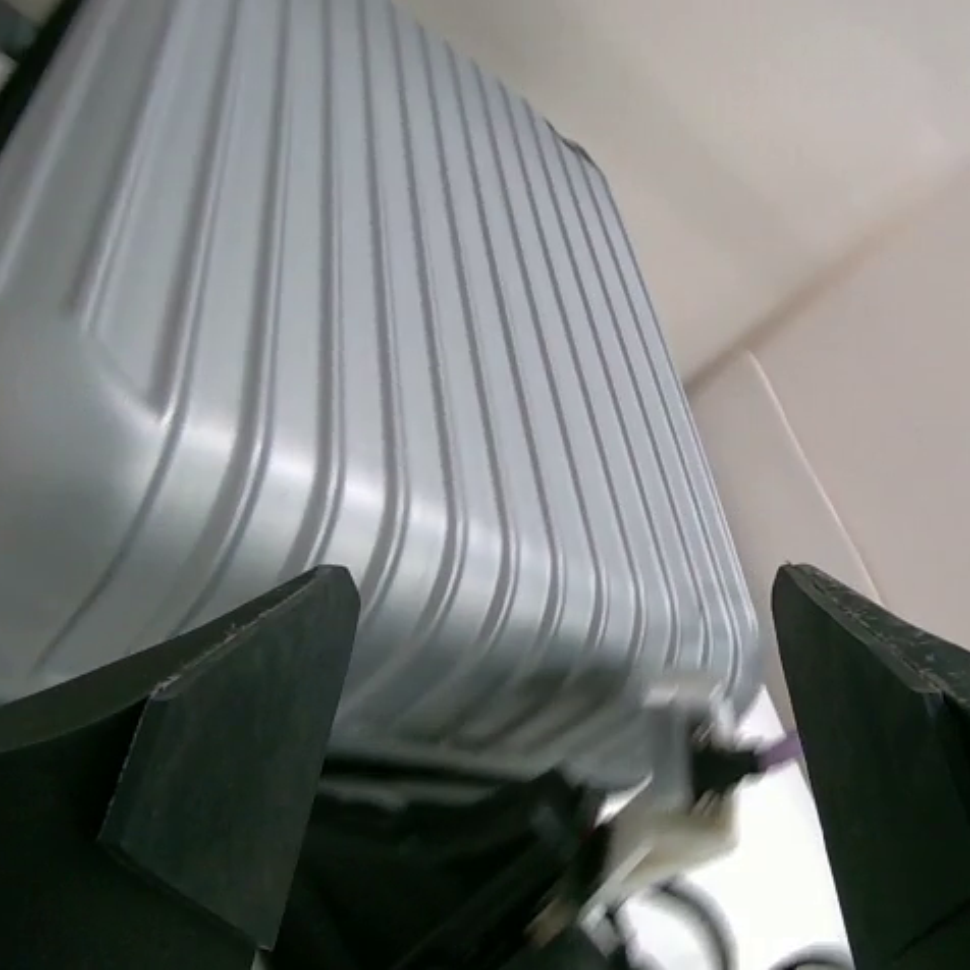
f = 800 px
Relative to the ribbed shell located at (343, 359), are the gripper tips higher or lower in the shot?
lower
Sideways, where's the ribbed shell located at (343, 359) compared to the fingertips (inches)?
2.9 in left
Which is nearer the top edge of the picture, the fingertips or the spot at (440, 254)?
the spot at (440, 254)
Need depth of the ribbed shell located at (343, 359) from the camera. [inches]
10.1 in
